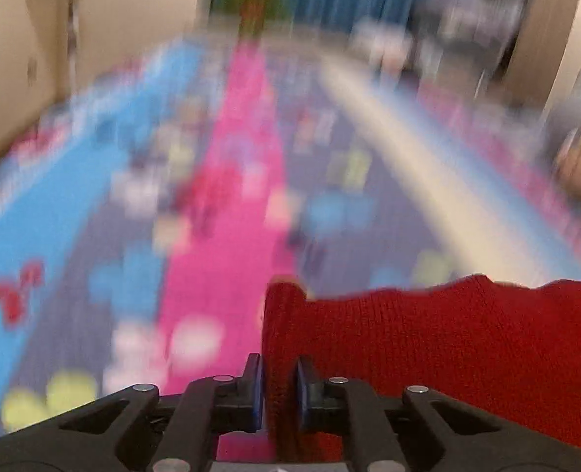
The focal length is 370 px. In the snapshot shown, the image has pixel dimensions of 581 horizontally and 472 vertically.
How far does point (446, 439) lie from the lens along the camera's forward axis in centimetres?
6.3

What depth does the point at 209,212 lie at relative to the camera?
375 millimetres

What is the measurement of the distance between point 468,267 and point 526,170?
0.729 m

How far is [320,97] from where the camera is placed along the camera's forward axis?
865 mm

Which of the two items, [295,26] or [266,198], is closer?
[266,198]

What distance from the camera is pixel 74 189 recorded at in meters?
0.358

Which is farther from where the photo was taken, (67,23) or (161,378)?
(67,23)

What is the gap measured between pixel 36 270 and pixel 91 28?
180.1 cm

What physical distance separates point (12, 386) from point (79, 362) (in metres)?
0.053

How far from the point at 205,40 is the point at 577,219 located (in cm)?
176.7

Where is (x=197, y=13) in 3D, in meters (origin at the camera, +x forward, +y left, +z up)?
(1.619, 0.473, 1.179)

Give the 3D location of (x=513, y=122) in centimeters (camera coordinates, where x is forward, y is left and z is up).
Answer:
(144.6, -105.2, 56.6)

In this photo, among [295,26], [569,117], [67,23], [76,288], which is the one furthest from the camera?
[295,26]

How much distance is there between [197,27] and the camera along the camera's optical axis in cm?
163.6

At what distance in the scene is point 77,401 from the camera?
17.9 centimetres

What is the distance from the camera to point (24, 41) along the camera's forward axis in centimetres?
120.5

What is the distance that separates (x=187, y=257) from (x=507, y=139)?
1.311 metres

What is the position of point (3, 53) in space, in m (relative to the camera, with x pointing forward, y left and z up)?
(1.088, 1.249, 0.859)

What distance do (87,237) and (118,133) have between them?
26.5 cm

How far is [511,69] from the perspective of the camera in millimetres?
1847

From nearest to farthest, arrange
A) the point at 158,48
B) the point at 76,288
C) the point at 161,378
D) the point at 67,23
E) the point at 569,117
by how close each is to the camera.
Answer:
the point at 161,378 → the point at 76,288 → the point at 569,117 → the point at 67,23 → the point at 158,48

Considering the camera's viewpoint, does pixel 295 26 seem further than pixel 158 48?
Yes

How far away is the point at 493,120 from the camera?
138.0 centimetres
